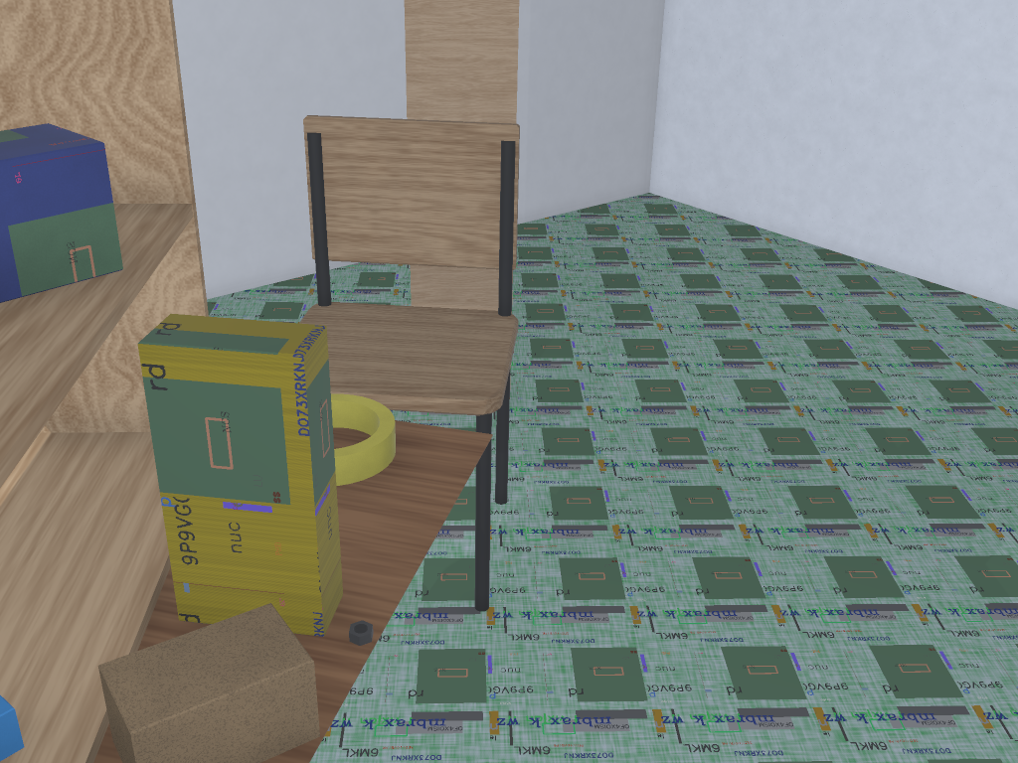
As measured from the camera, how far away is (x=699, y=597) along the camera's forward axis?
6.882 ft

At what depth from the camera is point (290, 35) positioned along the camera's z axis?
3.295 meters

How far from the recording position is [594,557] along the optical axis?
2.210 m

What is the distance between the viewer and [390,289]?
11.629ft

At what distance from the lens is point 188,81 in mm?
3139

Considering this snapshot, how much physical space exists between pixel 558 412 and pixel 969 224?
1720 millimetres

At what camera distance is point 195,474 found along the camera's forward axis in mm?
571

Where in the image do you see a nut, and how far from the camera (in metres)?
(361,633), 0.604 metres

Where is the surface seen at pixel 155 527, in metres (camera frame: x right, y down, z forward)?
(-0.231, 0.095, 0.690)

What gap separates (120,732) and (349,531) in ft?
0.753

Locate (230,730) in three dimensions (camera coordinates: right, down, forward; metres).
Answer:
(-0.133, 0.167, 0.505)

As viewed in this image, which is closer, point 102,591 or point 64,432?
point 102,591

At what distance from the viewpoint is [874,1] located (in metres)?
3.592

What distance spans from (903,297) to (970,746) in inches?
82.74

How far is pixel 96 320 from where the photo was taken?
0.544m

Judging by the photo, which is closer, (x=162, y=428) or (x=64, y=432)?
(x=162, y=428)

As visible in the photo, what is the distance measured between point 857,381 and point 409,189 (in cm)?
153.4

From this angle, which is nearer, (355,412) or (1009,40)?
(355,412)
